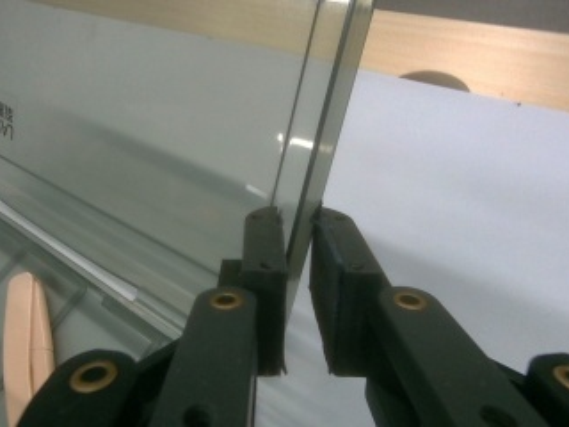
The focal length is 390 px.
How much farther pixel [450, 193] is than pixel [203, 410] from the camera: thirteen centimetres.
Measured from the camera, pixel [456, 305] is fifteen centimetres away.
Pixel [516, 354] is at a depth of fourteen centimetres.
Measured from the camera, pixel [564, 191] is seventeen centimetres away.
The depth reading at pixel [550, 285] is fifteen centimetres.
